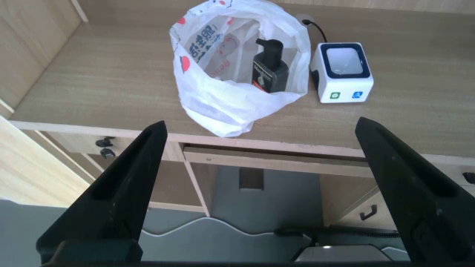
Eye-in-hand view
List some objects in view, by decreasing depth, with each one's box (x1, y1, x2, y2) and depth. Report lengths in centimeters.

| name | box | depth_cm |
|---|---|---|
| white plastic bag | [170, 0, 311, 137] | 54.5 |
| black pump bottle | [252, 39, 289, 93] | 40.9 |

